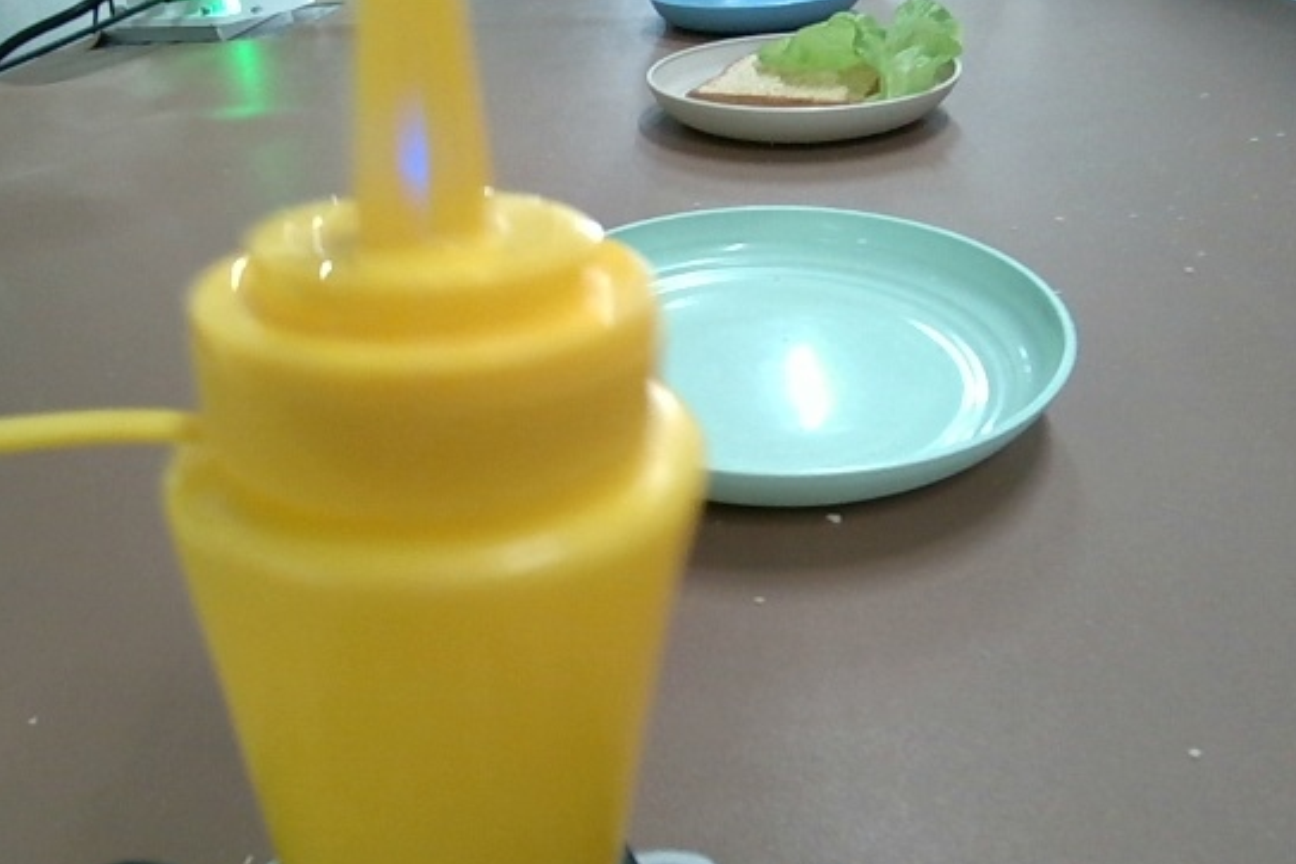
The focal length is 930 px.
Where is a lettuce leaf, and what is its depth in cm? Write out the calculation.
Pixel: (881, 60)
Edge pixels: (783, 78), (960, 31)
Span in the image = sqrt((960 - 783)^2 + (78 - 31)^2) = 183 px
Real span: about 11.2 cm
Distance = focal length * real span / span in the image = 930 * 11.2 / 183 = 56.9 cm
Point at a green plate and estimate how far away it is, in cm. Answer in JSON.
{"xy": [853, 356], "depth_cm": 33.9}
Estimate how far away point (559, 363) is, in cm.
6.2
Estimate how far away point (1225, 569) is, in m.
0.247
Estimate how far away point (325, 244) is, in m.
0.061
